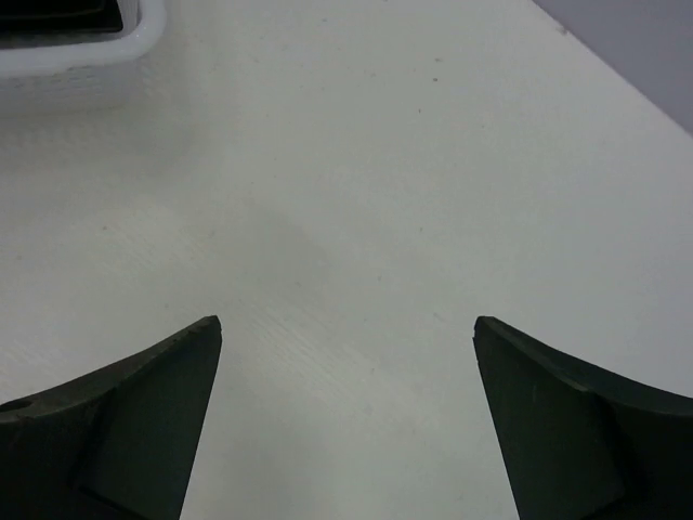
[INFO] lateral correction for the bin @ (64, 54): left by 162 millimetres
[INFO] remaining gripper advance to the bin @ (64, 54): 170 millimetres
